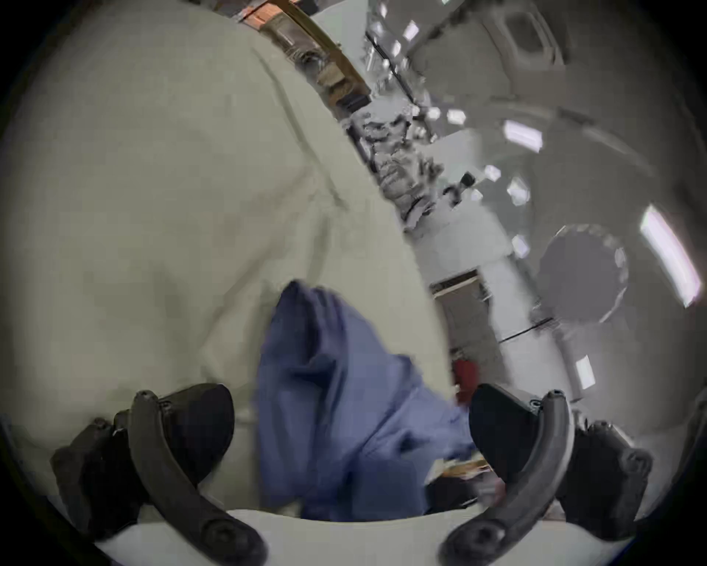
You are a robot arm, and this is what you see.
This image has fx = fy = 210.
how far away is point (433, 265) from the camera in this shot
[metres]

3.17 m

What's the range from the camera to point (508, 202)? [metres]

6.64 m

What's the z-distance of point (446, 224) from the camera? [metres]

3.39 m

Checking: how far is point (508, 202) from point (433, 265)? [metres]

6.85 m

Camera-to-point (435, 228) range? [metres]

3.48 m

